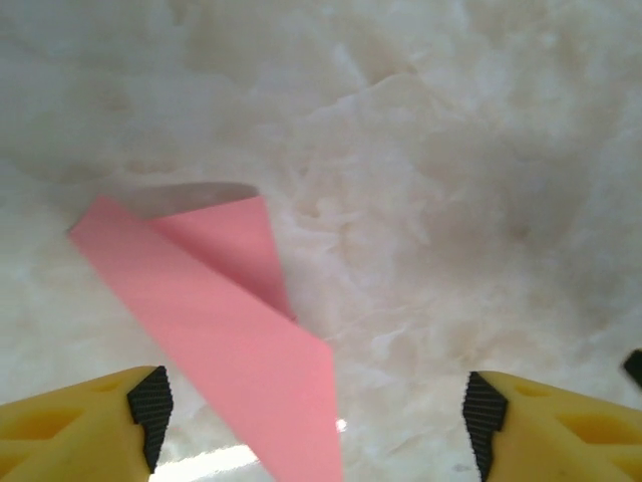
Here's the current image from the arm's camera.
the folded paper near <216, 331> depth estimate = 7 in
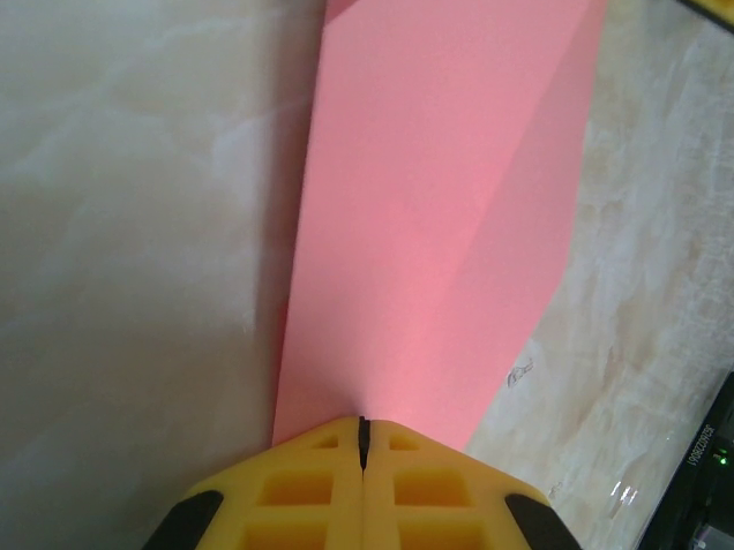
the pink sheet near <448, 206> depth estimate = 4 in
